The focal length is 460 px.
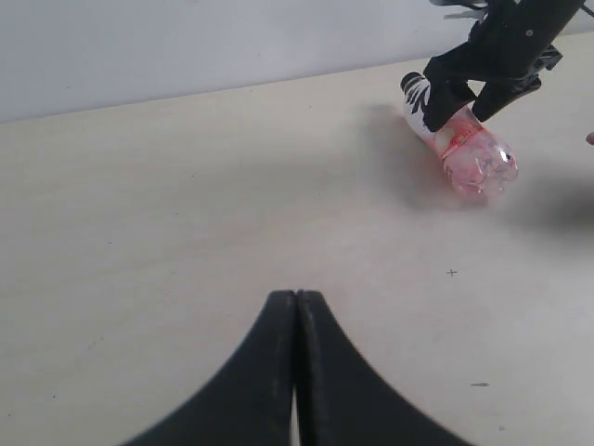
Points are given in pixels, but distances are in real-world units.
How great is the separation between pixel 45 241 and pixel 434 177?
417mm

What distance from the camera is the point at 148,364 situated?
364 millimetres

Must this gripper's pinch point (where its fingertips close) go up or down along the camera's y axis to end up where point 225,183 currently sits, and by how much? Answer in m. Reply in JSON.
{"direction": "up", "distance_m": 0.053}

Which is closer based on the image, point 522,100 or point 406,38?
point 522,100

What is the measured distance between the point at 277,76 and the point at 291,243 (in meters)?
0.320

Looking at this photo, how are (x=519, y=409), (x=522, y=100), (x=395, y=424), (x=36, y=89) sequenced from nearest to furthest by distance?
(x=395, y=424) → (x=519, y=409) → (x=36, y=89) → (x=522, y=100)

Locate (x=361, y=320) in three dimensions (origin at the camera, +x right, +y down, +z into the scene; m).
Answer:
(0.057, 0.101, 0.393)

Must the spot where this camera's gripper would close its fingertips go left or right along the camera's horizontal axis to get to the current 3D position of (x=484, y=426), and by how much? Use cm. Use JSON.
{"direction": "right", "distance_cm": 13.6}

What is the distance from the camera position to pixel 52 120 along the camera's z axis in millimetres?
599

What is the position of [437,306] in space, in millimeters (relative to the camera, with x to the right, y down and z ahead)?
(125, 91, 404)

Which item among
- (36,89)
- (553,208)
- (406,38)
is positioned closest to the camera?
(553,208)

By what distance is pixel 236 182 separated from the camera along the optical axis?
1.694 ft

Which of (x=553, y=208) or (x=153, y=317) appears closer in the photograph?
(x=153, y=317)

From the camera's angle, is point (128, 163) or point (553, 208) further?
point (128, 163)

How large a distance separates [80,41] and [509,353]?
56.7cm

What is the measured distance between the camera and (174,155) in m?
0.551

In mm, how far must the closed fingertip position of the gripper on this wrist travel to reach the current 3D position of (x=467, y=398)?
286

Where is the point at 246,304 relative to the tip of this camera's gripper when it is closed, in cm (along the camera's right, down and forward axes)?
(-4.5, 5.8, 28.4)

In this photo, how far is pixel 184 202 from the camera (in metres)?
0.494

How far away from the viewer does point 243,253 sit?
0.444 m

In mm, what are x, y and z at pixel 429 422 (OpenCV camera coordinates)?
(19, 31, 65)

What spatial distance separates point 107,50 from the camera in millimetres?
575

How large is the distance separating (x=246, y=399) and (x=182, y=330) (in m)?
0.336

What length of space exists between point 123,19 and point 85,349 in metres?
0.387

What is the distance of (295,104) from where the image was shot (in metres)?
0.632

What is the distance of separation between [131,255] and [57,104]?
28.5 cm

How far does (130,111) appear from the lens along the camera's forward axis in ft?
2.022
